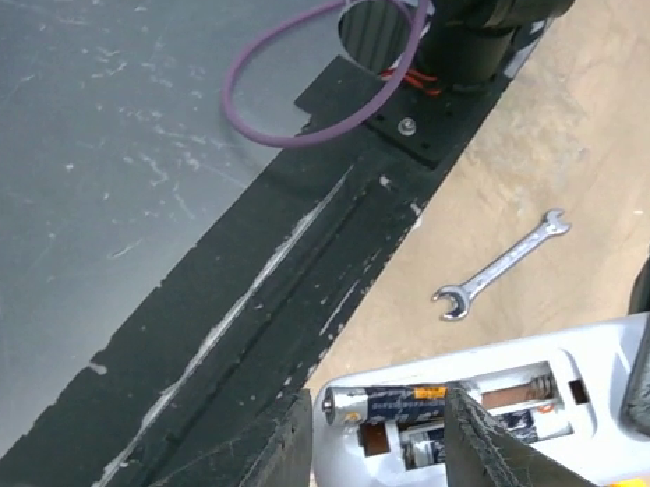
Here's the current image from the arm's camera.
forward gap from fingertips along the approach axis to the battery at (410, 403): 0.2 inches
